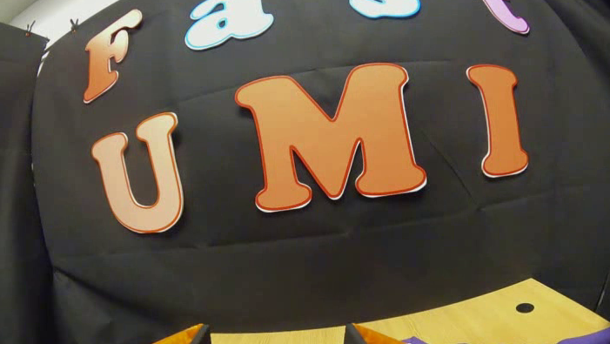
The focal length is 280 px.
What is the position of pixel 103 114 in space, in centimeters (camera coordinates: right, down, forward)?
(-61.4, -23.2, 68.8)

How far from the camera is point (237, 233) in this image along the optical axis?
25.49 inches

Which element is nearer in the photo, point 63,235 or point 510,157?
point 510,157

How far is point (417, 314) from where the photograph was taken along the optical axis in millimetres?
639

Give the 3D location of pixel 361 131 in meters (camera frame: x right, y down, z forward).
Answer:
(0.124, -0.103, 0.596)

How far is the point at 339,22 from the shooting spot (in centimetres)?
60.8

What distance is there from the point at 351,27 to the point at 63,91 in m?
0.997

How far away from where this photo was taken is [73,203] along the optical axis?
688 millimetres

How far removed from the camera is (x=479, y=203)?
1.966 ft

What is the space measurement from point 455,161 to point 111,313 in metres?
1.200

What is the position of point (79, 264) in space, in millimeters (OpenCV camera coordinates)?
(-782, 335, 682)

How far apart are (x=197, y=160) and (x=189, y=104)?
0.168 metres

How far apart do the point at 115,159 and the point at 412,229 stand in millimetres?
832

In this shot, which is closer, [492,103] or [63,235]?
[492,103]

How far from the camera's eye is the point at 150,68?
67.3cm

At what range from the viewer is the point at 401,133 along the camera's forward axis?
0.591m

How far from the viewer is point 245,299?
26.32 inches

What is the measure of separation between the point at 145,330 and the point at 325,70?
3.480 ft

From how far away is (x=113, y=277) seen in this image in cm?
68.8

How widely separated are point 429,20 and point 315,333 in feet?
3.316
